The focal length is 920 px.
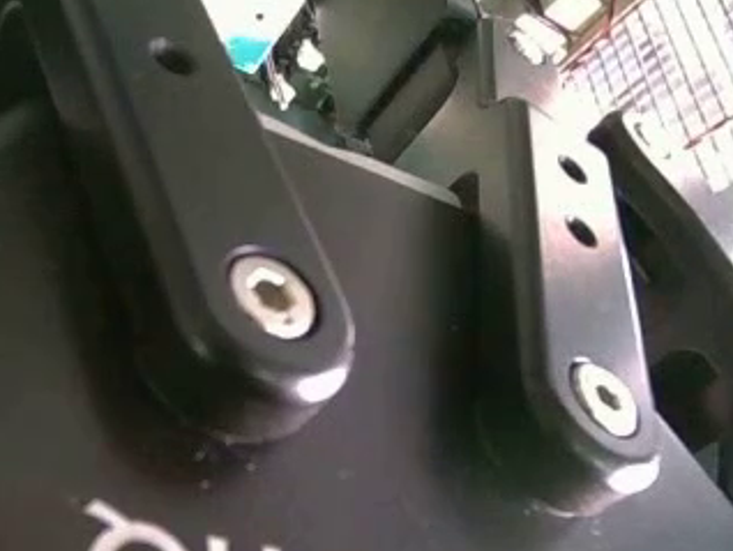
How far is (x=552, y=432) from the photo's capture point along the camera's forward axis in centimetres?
9.3

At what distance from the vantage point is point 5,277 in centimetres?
8.0

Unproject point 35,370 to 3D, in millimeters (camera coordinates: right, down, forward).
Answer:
(-29, 8, 76)

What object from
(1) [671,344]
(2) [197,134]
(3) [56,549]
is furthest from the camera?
(1) [671,344]

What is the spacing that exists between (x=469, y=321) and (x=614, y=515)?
0.087 feet

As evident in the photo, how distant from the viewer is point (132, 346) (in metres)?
0.082

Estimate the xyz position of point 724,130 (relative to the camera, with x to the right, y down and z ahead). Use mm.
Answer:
(108, -43, 301)

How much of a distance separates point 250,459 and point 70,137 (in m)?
0.039

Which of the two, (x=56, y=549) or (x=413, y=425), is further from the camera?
(x=413, y=425)

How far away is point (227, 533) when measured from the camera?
0.075 metres

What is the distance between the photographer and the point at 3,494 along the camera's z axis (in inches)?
2.65

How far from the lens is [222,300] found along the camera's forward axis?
79 mm

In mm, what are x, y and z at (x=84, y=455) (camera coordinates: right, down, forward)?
(-23, 15, 73)

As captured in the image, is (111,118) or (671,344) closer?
(111,118)

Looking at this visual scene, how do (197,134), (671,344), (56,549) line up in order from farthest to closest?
(671,344), (197,134), (56,549)

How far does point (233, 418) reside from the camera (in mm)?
79

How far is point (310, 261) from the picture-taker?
0.292 feet

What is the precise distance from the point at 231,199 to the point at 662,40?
28.0cm

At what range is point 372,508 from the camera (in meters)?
0.085

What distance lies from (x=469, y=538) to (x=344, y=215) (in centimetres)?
4.0

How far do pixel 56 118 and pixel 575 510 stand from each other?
0.225ft

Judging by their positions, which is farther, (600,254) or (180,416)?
(600,254)

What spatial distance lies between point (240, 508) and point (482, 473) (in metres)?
0.029
